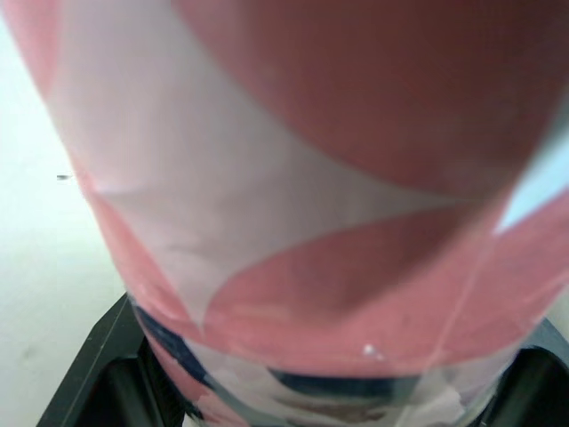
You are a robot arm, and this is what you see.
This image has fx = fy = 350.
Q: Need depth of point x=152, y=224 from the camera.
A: It's roughly 6.1 centimetres from the lens.
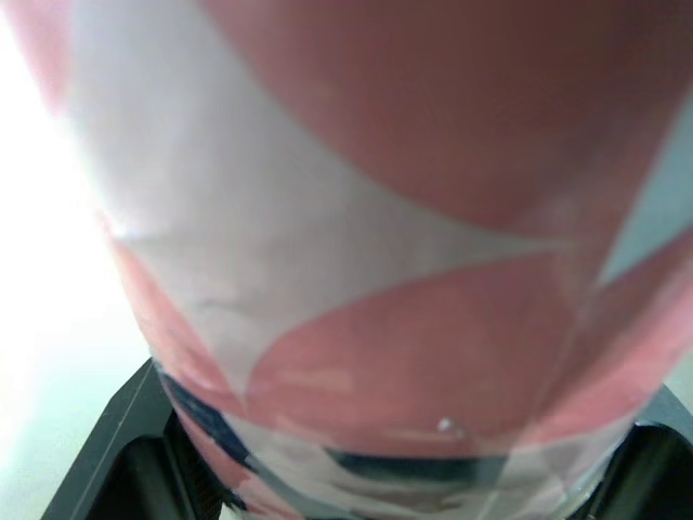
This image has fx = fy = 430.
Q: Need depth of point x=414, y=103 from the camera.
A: It's roughly 4.8 centimetres from the lens.
